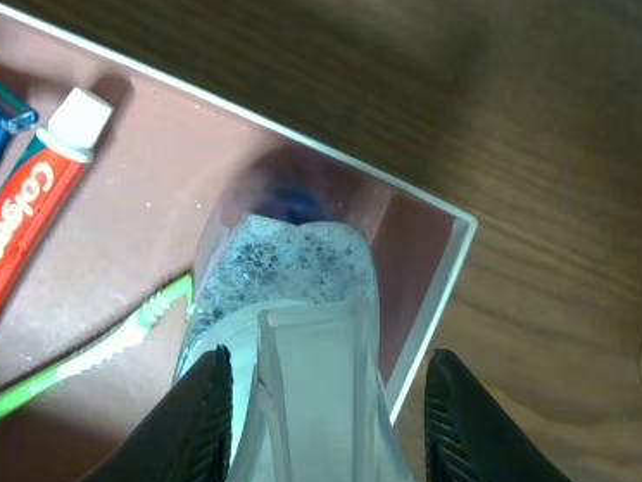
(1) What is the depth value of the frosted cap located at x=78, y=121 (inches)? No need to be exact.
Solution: 8 in
